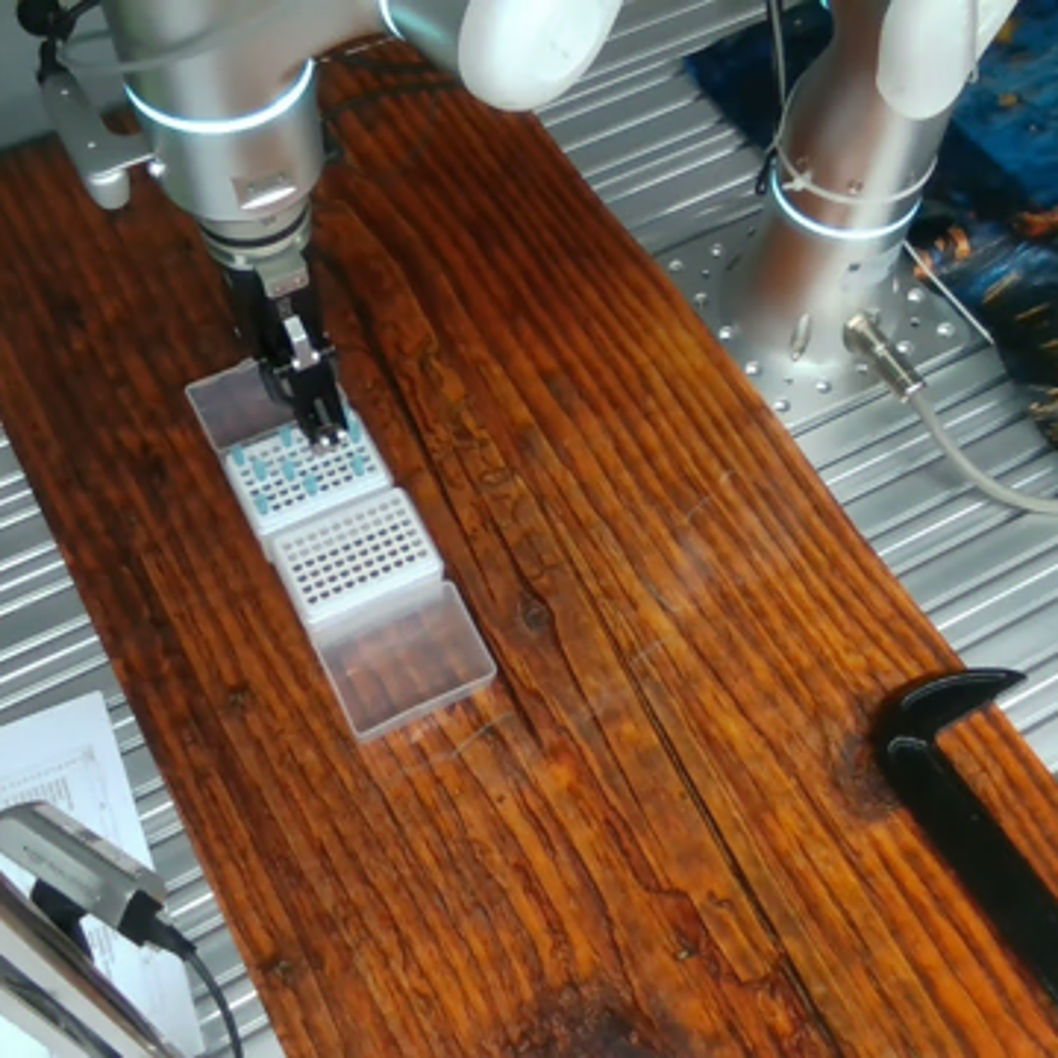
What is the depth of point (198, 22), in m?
0.650
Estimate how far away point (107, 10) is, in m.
0.666
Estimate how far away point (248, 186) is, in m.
0.749
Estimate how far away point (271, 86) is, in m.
0.703
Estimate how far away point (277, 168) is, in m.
0.749
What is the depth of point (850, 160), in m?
1.041
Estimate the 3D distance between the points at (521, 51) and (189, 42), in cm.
16.2
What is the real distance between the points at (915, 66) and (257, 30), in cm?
49.5
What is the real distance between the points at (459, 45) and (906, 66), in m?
0.424
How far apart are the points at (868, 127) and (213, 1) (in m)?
0.549
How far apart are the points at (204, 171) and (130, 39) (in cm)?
8.5
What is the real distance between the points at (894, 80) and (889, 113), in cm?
3.5
